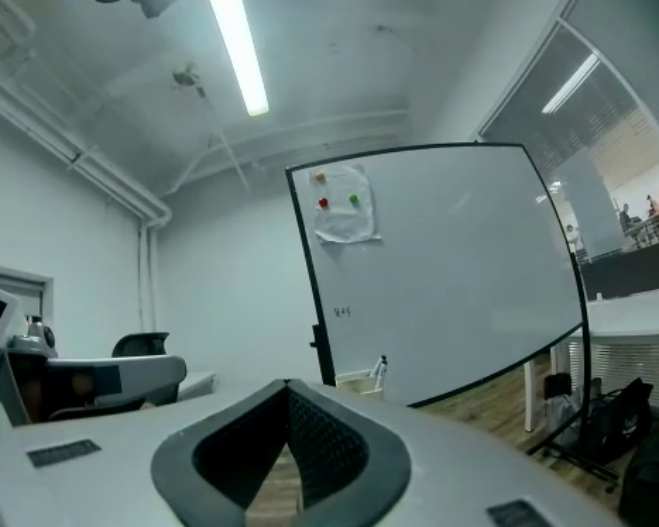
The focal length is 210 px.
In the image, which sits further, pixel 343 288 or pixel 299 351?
pixel 299 351

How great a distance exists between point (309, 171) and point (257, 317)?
1.980m

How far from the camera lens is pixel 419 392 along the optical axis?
0.590 meters

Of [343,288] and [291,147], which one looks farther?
[291,147]

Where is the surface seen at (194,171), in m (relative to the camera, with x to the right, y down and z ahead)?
(-1.880, -1.381, 2.556)

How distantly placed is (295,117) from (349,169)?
93.89 inches

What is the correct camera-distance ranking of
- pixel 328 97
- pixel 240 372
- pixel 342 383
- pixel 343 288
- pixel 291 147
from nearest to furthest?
pixel 342 383 → pixel 343 288 → pixel 240 372 → pixel 328 97 → pixel 291 147

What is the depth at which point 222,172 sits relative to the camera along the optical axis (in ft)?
9.187

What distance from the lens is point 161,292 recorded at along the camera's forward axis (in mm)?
2231

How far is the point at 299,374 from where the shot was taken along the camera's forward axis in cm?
220.7

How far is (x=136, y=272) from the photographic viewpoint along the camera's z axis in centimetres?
195.5

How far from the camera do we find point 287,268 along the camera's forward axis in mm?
2498

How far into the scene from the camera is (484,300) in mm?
674

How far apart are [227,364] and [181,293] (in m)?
1.085

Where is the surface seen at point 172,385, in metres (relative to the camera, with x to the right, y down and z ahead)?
(-0.112, 0.090, 0.114)

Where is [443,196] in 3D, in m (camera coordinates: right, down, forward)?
(0.425, -0.247, 0.755)

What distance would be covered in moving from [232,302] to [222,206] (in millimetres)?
1348

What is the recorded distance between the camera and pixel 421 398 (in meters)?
0.586

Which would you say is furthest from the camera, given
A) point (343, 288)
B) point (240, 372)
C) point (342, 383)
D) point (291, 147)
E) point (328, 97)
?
point (291, 147)

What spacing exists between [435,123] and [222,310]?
3402mm

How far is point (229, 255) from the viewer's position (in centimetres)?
246.9

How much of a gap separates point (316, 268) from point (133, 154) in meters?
3.099
